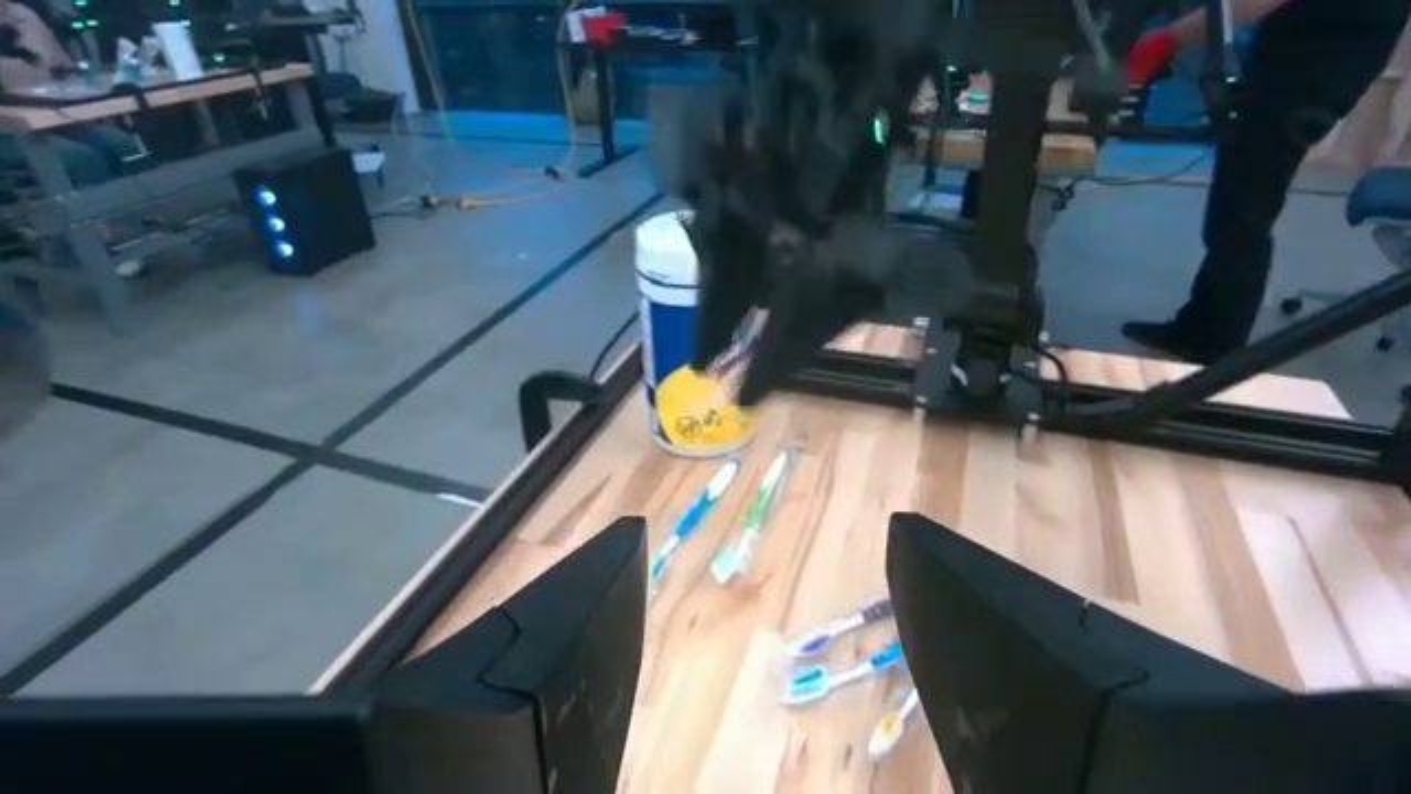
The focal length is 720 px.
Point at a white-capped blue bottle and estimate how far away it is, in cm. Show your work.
Location: (697, 422)
Edge pixels: (638, 228), (710, 455)
Span in pixels = sqrt((710 - 638)**2 + (455 - 228)**2) = 238 px
Physical span ~ 21.7 cm
Depth = focal length * physical span / span in pixels = 720 * 21.7 / 238 = 65.6 cm
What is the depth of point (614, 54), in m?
4.155
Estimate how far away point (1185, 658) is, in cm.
6.3
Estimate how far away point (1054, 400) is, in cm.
71.1
